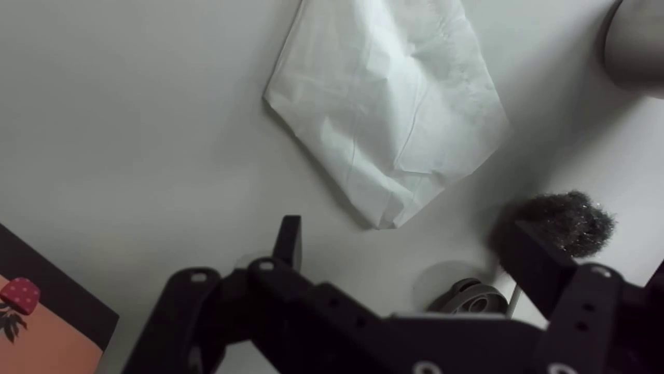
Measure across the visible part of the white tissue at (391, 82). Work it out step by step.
Real size ≈ 15.1 cm
Edge pixels: (311, 150), (466, 20)
Apparent size = √((466 − 311)² + (150 − 20)²) = 202 px
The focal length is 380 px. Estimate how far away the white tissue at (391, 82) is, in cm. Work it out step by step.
Depth = focal length × real size ÷ apparent size = 380 × 15.1 ÷ 202 = 28.4 cm
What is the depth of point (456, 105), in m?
0.31
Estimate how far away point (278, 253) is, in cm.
12.7
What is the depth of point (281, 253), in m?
0.13
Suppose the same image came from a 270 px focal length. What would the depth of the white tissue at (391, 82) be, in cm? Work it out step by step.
Depth = focal length × real size ÷ apparent size = 270 × 15.1 ÷ 202 = 20.2 cm
